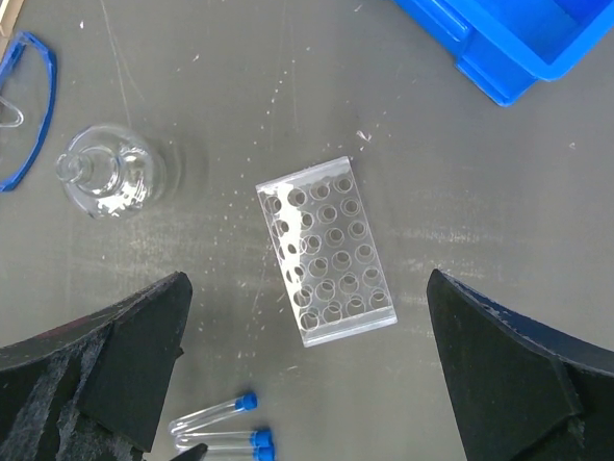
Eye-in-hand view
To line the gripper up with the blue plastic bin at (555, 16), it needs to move 190 mm to the right.
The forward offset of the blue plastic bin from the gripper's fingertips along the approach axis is 248 mm.
